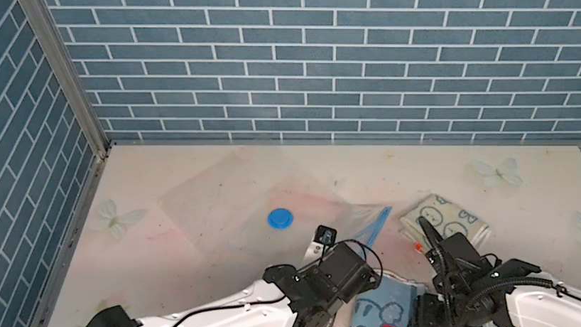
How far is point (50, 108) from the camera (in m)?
1.072
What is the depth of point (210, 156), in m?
1.225
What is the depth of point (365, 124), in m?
1.233
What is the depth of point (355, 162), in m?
1.225
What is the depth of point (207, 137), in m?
1.267
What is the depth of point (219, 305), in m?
0.549
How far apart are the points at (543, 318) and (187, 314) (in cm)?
39.1
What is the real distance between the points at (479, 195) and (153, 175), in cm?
73.1
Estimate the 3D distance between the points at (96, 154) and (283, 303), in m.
0.879
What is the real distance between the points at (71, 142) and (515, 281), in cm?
98.4
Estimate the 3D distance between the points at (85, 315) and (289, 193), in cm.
46.2
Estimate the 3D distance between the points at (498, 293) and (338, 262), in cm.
20.3
